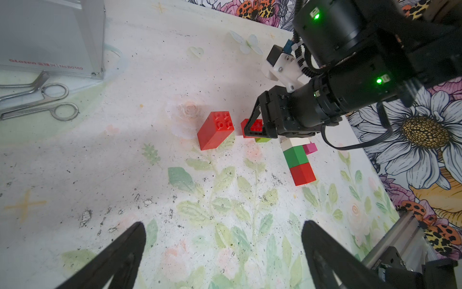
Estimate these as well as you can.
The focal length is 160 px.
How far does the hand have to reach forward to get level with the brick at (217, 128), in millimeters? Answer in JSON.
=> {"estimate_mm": 158}
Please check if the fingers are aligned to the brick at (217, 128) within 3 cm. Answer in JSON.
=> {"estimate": true}
